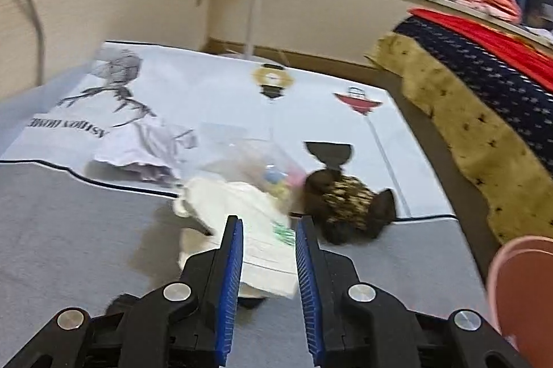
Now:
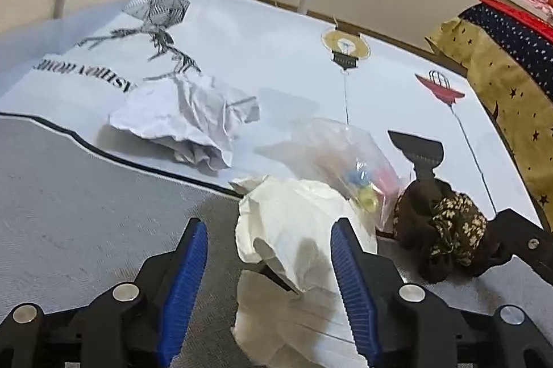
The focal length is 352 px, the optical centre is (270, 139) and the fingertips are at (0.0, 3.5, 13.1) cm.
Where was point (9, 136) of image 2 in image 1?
[20, 175]
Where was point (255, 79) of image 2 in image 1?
[197, 116]
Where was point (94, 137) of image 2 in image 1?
[82, 170]
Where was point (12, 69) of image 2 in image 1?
[12, 127]
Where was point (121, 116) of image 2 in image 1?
[101, 153]
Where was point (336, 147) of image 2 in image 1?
[254, 158]
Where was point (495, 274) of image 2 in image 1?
[396, 236]
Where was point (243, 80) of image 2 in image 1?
[186, 118]
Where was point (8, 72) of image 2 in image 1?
[10, 130]
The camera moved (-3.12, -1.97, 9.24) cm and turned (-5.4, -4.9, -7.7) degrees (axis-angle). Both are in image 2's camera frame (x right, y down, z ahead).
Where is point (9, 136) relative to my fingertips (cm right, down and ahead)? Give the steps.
Match in image 1: (20, 175)
Lens distortion: too large to triangulate
Depth ≈ 19.5 cm
Right of the camera ≈ -18.1 cm
Down from the camera ≈ -0.2 cm
From the fingertips = (right, down, depth) − fingertips = (-18.1, -0.2, 19.5) − (0.0, 3.5, 13.1) = (-18.1, -3.7, 6.4) cm
Is that point where the fingertips would close? no
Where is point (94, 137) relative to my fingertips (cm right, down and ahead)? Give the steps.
Match in image 1: (82, 170)
Lens distortion: too large to triangulate
Depth ≈ 21.5 cm
Right of the camera ≈ -11.8 cm
Down from the camera ≈ -0.1 cm
From the fingertips = (right, down, depth) − fingertips = (-11.8, -0.1, 21.5) − (0.0, 3.5, 13.1) = (-11.8, -3.6, 8.4) cm
Is that point where the fingertips would close? no
